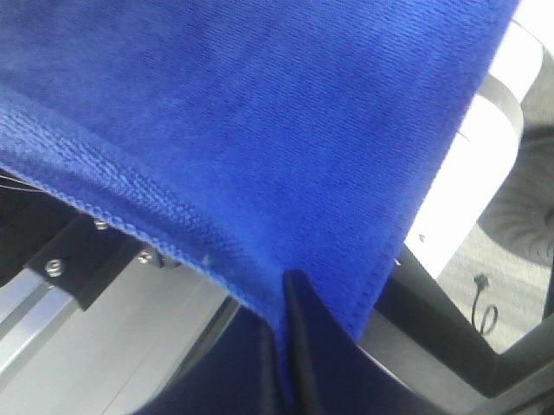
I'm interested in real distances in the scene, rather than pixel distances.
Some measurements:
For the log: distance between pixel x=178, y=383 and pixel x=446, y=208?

43.0 centimeters.

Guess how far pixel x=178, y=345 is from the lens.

36.2 centimeters.

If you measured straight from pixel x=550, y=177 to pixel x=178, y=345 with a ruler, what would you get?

82.6 centimeters.

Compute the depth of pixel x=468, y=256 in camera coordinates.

120.8 centimeters.

